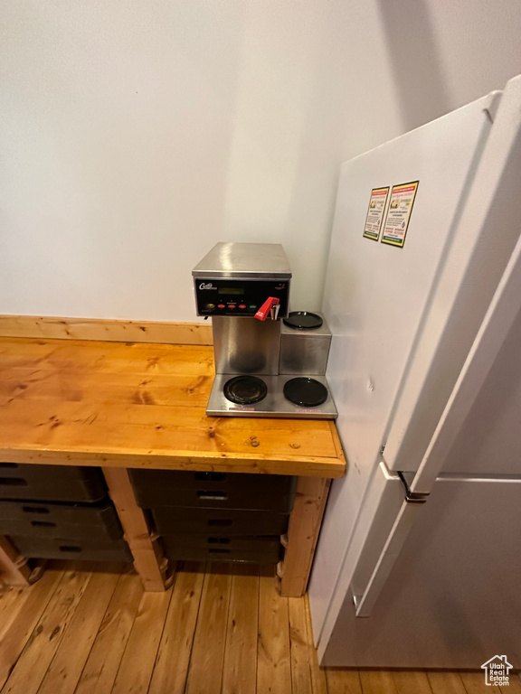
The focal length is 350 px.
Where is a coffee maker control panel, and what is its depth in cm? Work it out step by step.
Location: (239, 295)
Endpoints: (195, 296), (288, 295)
Span in pixels = sqrt((288 - 195)^2 + (296 - 295)^2) = 93 px
Physical span: about 24.1 cm
Depth = focal length * physical span / span in pixels = 350 * 24.1 / 93 = 90.7 cm
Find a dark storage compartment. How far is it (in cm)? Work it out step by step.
Location: (213, 490)
Endpoints: (132, 484), (293, 493)
Span in pixels = sqrt((293 - 132)^2 + (493 - 484)^2) = 161 px
Physical span: about 47.2 cm
Depth = focal length * physical span / span in pixels = 350 * 47.2 / 161 = 102.6 cm
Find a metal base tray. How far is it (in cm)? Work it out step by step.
Location: (269, 401)
Endpoints: (210, 398), (336, 407)
Span in pixels = sqrt((336 - 210)^2 + (407 - 398)^2) = 126 px
Physical span: about 37.7 cm
Depth = focal length * physical span / span in pixels = 350 * 37.7 / 126 = 104.7 cm
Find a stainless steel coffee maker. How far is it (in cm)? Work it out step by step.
Location: (253, 333)
Endpoints: (226, 243), (277, 415)
Span in pixels = sqrt((277 - 226)^2 + (415 - 243)^2) = 179 px
Physical span: about 54.1 cm
Depth = focal length * physical span / span in pixels = 350 * 54.1 / 179 = 105.8 cm
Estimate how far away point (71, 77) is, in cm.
103.4
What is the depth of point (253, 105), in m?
1.050
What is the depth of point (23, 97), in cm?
106.0
